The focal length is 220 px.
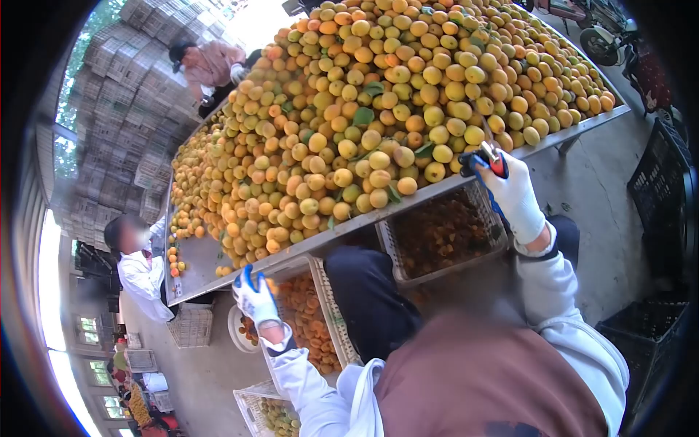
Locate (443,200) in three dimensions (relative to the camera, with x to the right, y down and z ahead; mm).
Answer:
(323, -90, 807)

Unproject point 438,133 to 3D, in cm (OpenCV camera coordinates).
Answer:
(16.7, -19.0, 42.2)

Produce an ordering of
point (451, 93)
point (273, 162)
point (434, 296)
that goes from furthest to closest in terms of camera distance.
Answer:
point (434, 296) → point (273, 162) → point (451, 93)

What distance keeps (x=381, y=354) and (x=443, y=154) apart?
45.0 centimetres

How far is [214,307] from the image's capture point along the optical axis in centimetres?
123.3

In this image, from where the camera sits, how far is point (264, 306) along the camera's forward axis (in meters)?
0.422

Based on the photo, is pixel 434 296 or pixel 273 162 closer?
pixel 273 162

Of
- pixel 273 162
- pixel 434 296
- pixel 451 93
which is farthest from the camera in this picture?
pixel 434 296

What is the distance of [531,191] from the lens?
0.235 metres

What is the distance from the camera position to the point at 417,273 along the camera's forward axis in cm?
77.5

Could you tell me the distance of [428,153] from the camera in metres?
0.447

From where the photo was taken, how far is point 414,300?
2.714 ft

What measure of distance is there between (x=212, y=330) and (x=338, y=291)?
1451 millimetres

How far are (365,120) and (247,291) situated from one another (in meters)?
0.475

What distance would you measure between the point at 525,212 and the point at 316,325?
836 millimetres

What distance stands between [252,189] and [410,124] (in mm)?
472

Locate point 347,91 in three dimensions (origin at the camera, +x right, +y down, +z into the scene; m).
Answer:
(-0.028, -0.324, 0.477)

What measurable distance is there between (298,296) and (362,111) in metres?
0.766

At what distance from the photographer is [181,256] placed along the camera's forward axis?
0.897 metres

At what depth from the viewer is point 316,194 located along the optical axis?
21.24 inches

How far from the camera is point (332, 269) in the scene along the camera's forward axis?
445 millimetres
